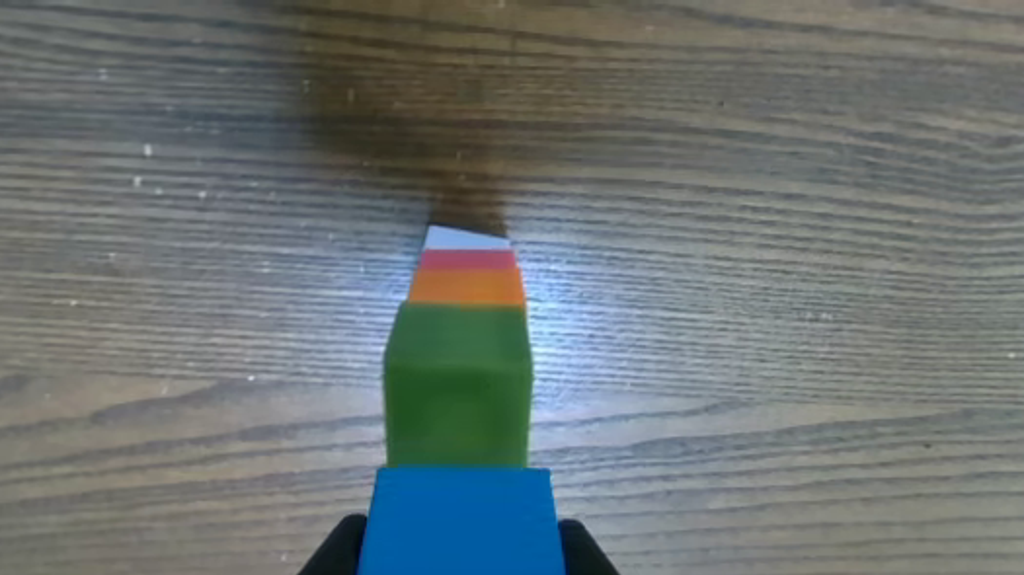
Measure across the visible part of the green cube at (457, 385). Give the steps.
True size ≈ 2.6 cm
Edges: (384, 384), (531, 386)
Size in pixels = sqrt((531 - 384)^2 + (386 - 384)^2) = 147 px
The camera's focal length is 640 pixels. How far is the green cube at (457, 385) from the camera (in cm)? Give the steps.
Distance = focal length * true size / size in pixels = 640 * 2.6 / 147 = 11.3 cm
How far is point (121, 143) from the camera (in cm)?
19.4
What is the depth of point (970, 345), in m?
0.214
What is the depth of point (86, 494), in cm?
25.1
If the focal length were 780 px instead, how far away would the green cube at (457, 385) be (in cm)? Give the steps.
Distance = focal length * true size / size in pixels = 780 * 2.6 / 147 = 13.8 cm
